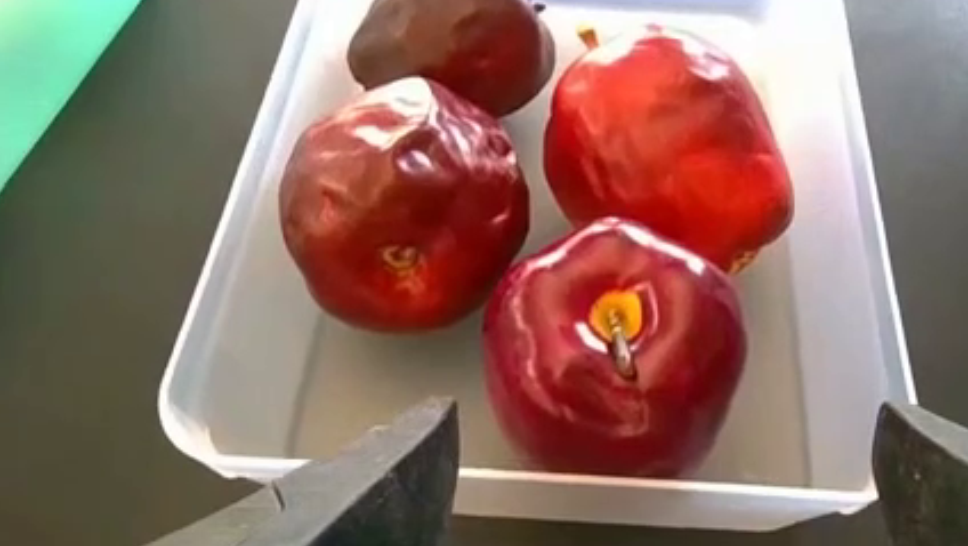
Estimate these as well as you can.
Estimate the left/right move needed to align the gripper with the tray located at column 533, row 492.

2.3 cm left

I need the approach-axis distance from the fingertips to the tray located at column 533, row 492.

6.7 cm

by how far is the tray located at column 533, row 492 above or below the gripper axis in the wrist cam image

5.3 cm down

